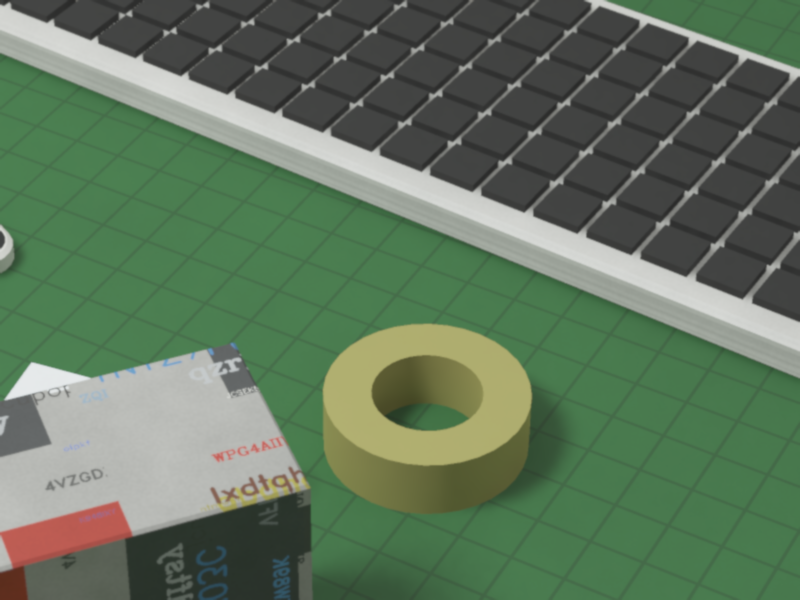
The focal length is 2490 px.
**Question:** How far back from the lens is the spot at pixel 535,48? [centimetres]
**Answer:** About 84.4 centimeters.

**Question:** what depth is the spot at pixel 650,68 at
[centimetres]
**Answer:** Its depth is about 83.6 centimeters.

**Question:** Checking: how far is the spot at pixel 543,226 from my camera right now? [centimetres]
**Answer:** Roughly 77.5 centimeters.

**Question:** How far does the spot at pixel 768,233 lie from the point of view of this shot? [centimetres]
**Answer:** Looks like 76.9 centimeters.

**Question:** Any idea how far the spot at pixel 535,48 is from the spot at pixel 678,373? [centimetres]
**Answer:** Looks like 15.0 centimeters.

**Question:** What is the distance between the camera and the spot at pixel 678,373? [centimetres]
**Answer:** Looks like 74.5 centimeters.

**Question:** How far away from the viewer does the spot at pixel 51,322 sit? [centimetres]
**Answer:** Estimated at 75.9 centimeters.

